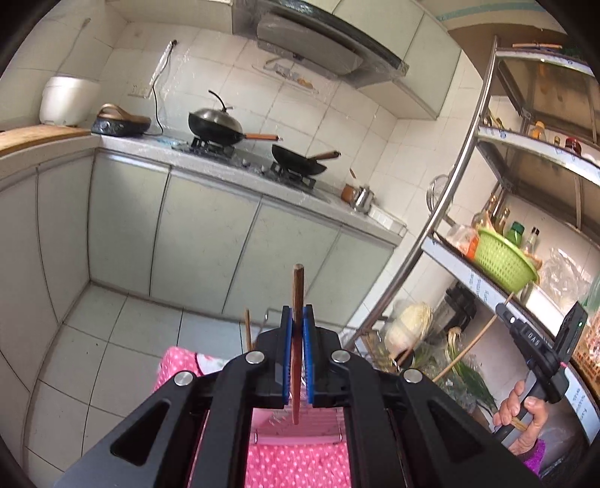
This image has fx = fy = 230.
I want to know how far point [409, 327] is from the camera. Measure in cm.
59.9

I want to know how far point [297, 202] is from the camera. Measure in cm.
93.5

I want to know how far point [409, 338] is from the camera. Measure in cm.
56.9

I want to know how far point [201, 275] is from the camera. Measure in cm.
100.1

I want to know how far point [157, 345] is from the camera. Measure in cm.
83.9

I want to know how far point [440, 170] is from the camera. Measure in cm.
99.2

